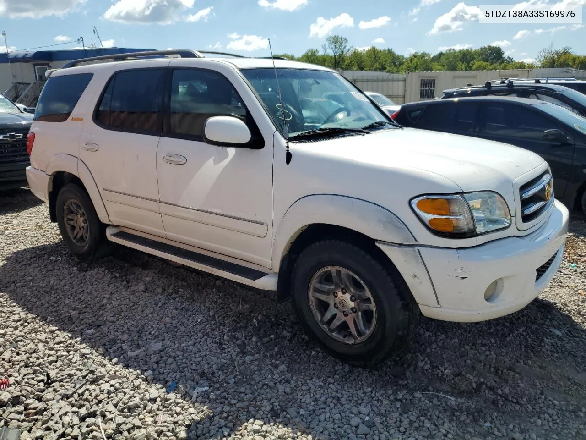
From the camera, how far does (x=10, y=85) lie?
34.4 metres

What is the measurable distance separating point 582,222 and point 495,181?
13.8 feet

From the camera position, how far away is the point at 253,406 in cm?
281

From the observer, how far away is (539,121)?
21.4 ft

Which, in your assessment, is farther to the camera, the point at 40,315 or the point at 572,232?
the point at 572,232

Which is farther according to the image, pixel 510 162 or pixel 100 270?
pixel 100 270

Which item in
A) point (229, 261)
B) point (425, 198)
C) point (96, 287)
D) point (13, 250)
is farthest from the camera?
point (13, 250)

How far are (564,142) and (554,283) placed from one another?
9.09 ft

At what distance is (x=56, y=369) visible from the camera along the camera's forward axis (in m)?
3.18

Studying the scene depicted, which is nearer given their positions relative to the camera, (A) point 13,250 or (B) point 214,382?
(B) point 214,382

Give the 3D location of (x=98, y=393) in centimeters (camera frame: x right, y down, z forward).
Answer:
(-119, 106, 294)

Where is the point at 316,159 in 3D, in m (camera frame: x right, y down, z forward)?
(0.15, -0.39, 3.06)

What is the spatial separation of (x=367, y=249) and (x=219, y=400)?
1.27 m

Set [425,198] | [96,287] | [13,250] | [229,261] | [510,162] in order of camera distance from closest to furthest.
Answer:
[425,198] < [510,162] < [229,261] < [96,287] < [13,250]

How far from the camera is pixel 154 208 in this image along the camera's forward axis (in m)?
4.09

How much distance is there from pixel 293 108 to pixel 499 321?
7.49ft

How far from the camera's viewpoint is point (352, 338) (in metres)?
3.12

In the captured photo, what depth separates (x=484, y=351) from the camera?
11.0ft

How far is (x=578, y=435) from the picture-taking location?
2.55 m

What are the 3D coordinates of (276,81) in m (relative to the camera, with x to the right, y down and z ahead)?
(-0.12, -1.04, 3.60)

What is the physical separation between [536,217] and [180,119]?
2712mm

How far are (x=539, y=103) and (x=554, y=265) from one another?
4.43 metres

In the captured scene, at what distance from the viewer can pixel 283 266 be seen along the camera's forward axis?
3326 millimetres
